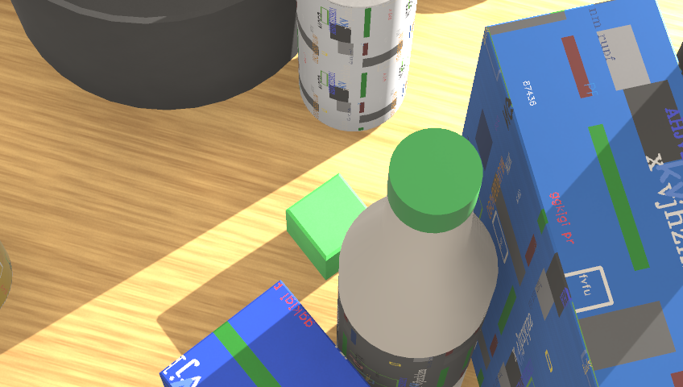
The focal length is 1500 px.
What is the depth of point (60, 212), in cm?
71.8
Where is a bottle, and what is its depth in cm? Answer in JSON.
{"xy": [418, 268], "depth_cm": 52.1}
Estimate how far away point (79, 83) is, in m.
0.737
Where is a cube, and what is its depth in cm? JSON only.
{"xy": [324, 222], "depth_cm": 68.5}
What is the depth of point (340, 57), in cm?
65.8
